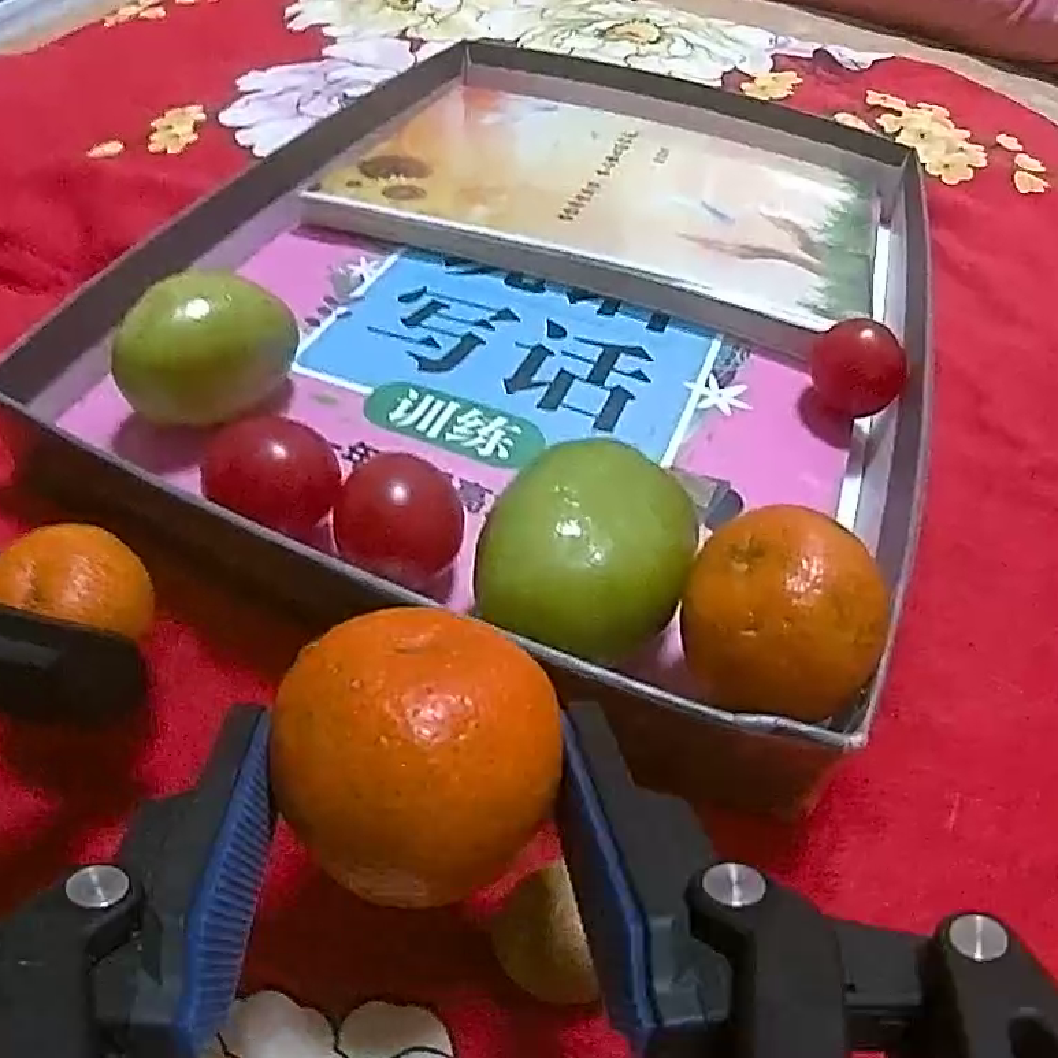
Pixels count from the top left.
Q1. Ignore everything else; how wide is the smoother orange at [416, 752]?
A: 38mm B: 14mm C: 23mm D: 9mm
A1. A

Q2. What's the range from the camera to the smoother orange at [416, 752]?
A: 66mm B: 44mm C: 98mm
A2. C

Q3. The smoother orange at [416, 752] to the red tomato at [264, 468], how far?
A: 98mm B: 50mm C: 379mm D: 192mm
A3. A

